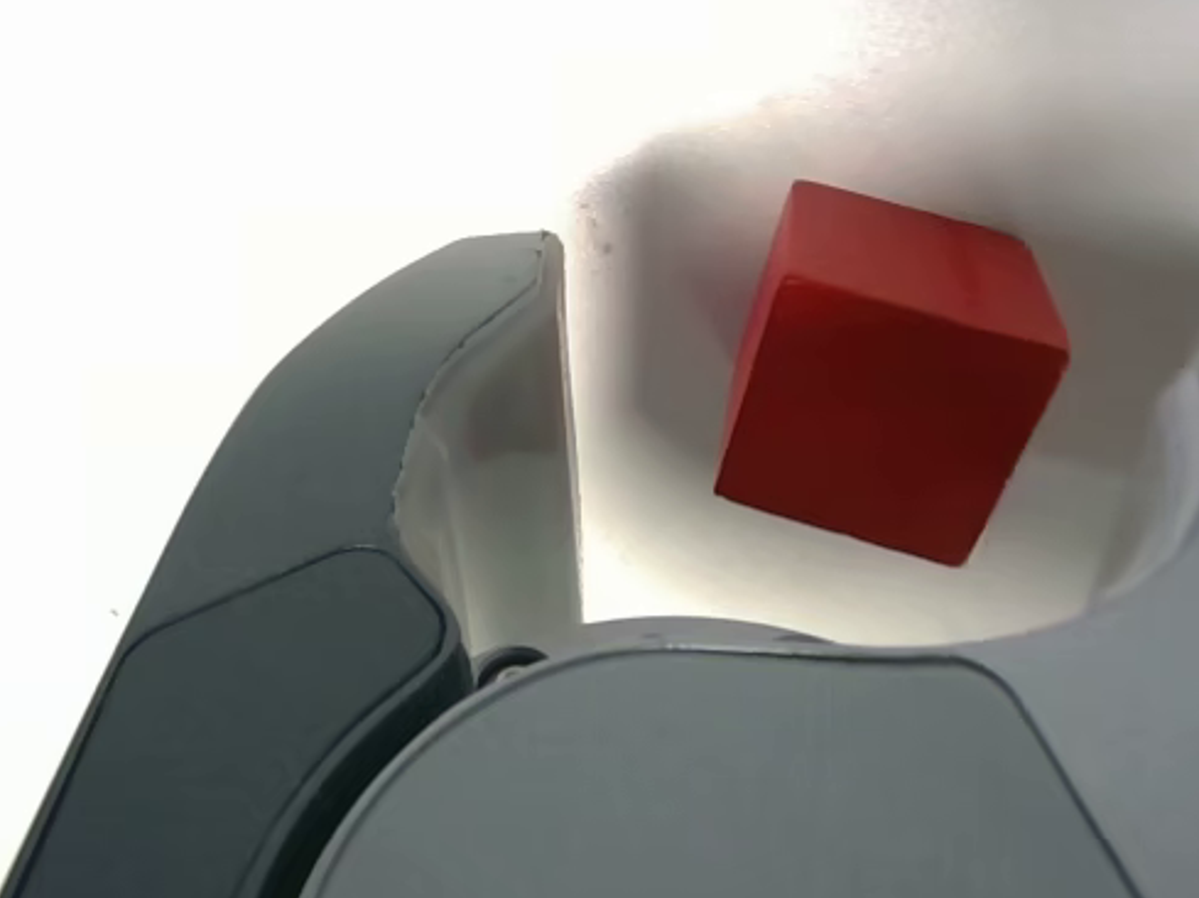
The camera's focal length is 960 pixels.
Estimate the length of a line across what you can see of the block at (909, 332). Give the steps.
Real size ≈ 5.2 cm
Opposite edges: (851, 533), (943, 218)
Size in the image = √((943 - 851)² + (533 - 218)²) = 328 px
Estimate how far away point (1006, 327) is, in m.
0.123
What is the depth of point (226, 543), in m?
0.077
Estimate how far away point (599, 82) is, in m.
0.161
